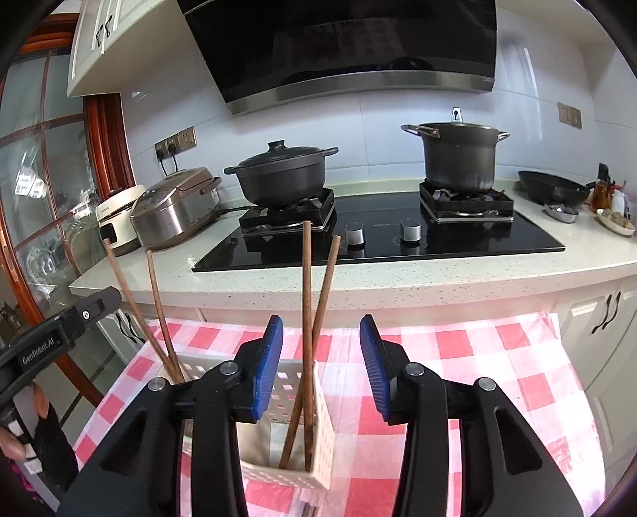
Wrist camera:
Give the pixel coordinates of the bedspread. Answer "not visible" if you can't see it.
not visible
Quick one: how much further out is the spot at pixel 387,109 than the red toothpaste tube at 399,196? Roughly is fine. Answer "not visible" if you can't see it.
not visible
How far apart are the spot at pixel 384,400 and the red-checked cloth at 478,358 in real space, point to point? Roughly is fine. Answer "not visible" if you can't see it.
Approx. 32 cm
